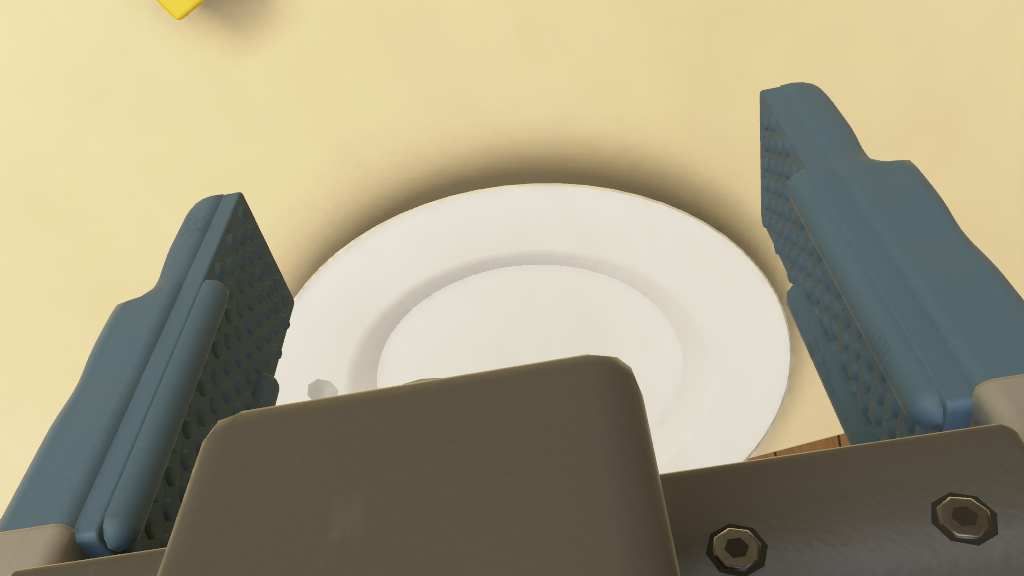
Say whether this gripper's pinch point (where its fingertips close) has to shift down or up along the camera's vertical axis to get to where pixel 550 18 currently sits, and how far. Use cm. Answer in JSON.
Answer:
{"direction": "up", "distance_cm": 8.5}

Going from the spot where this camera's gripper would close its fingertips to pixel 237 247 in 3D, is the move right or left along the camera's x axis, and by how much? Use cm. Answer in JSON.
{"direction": "left", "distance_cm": 4.8}

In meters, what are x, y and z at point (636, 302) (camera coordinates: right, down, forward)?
(0.060, 0.007, 0.395)

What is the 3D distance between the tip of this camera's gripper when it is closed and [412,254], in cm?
20.3

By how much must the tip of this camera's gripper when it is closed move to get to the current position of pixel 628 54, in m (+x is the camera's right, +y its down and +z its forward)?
(0.046, -0.075, 0.163)

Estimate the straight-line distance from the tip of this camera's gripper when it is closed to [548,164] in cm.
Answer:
19.7

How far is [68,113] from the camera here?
0.324 meters

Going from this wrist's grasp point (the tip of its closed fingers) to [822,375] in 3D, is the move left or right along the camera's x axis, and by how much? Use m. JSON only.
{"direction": "right", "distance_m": 0.047}

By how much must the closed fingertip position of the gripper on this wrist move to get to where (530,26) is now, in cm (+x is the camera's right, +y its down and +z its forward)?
(0.8, -8.3, 15.4)

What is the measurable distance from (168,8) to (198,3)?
0.010 meters

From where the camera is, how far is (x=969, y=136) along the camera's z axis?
352 millimetres

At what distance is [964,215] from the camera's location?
378 millimetres

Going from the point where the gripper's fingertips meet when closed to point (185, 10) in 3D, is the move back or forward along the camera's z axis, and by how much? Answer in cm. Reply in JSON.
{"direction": "forward", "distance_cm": 12.2}

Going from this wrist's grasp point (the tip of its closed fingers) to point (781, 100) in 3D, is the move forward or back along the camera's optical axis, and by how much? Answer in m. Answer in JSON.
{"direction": "back", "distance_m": 0.018}

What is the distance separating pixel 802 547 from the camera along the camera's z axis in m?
0.066

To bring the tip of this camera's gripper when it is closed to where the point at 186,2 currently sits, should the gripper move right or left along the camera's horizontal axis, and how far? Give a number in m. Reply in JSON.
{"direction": "left", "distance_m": 0.109}

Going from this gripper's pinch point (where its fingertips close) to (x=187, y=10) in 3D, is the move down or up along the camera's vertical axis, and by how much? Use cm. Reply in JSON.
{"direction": "up", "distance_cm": 7.8}

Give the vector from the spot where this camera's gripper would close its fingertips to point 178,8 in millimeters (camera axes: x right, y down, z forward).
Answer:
(-112, -78, 121)
